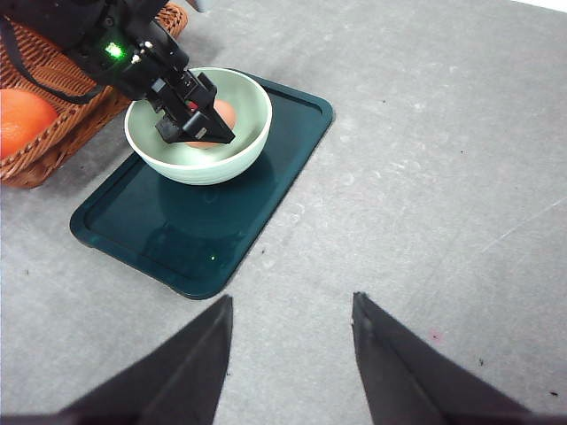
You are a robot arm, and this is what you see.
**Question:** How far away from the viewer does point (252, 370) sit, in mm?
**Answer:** 305 mm

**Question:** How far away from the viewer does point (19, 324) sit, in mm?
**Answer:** 324 mm

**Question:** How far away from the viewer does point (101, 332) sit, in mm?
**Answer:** 321 mm

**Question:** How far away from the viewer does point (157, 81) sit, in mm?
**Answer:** 307 mm

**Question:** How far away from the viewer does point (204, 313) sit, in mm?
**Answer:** 110 mm

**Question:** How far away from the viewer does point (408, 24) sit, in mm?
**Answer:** 558 mm

